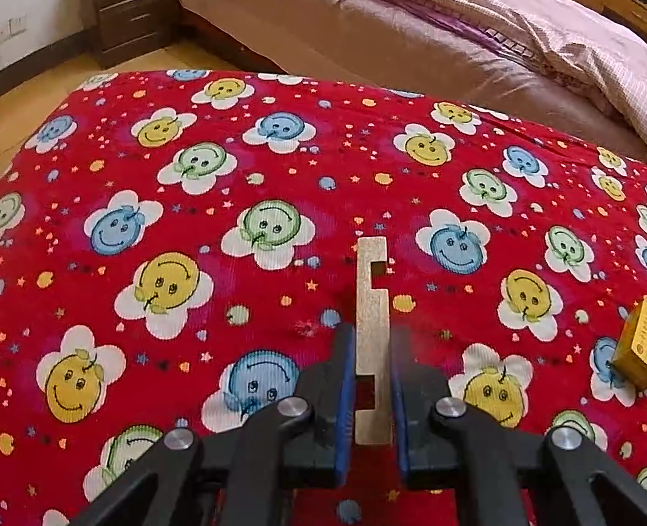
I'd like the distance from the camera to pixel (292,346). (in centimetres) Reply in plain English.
The range from the camera to pixel (292,346) is 13.5 cm.
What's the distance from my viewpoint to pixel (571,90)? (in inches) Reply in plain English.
Seen from the camera, pixel (571,90) lies at a depth of 23.1 in.
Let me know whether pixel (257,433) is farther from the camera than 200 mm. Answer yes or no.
no
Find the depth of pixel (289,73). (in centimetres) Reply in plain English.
Relative to the camera, pixel (289,73) sits at a depth of 106.2 cm.
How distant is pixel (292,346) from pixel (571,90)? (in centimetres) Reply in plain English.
The Euclidean distance from pixel (571,90) to pixel (292,346) measures 78.8 cm.
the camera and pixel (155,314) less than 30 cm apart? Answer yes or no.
yes
